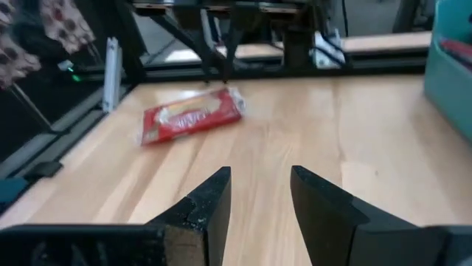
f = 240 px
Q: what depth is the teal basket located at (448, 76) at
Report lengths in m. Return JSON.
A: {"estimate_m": 0.289}
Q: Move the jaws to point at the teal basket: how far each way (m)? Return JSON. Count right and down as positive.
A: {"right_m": 0.248, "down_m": -0.020}
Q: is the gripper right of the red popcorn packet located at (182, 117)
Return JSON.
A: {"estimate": true}
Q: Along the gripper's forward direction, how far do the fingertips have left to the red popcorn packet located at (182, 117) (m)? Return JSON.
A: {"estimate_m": 0.276}
